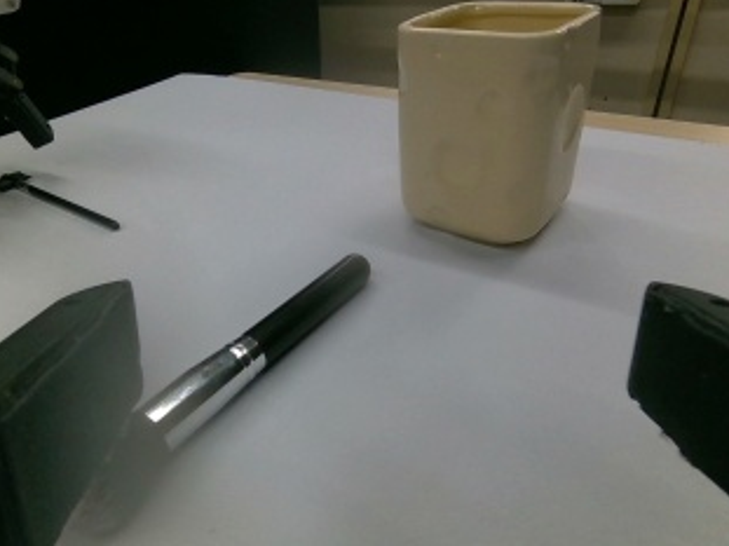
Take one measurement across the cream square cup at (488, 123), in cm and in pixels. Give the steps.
Actual size ≈ 9.1 cm
Edges: (399, 123), (580, 123)
Size in the image = 580 - 399 = 181 px
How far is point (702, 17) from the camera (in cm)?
114.6
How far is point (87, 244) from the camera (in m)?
0.318
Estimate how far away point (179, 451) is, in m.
0.186
